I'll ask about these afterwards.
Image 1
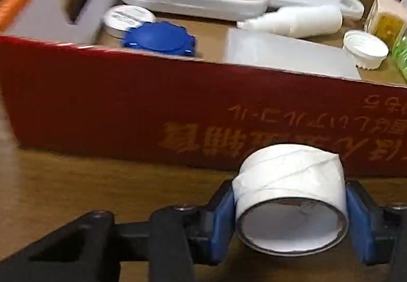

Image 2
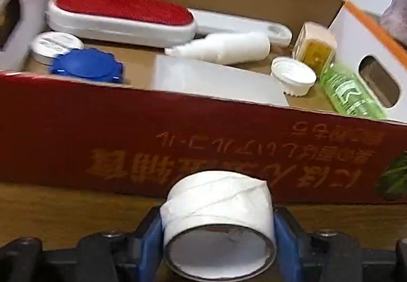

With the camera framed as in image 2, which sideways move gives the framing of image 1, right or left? left
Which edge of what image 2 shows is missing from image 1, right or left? right
